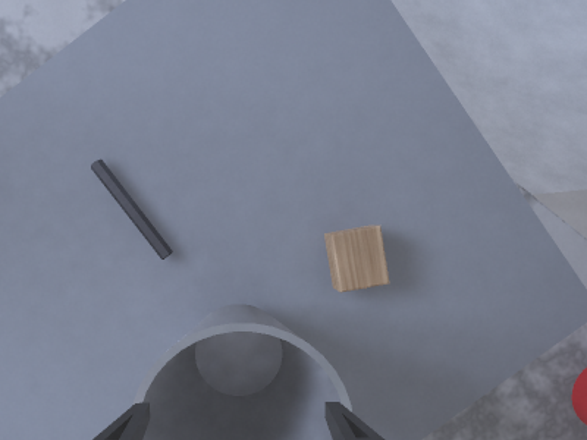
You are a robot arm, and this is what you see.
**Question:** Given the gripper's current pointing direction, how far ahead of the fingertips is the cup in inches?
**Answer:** About 2.7 in

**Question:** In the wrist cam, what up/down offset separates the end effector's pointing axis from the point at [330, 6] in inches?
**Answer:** 6.7 in up

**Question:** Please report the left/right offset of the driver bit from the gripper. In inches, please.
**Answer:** 2.3 in to the left

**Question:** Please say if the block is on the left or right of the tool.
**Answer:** Right

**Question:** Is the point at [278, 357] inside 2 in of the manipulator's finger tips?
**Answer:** Nope

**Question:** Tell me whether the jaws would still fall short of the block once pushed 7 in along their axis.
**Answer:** Nope

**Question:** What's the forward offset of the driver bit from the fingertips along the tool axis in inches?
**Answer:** About 3.9 in

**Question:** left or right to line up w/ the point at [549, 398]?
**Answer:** Right

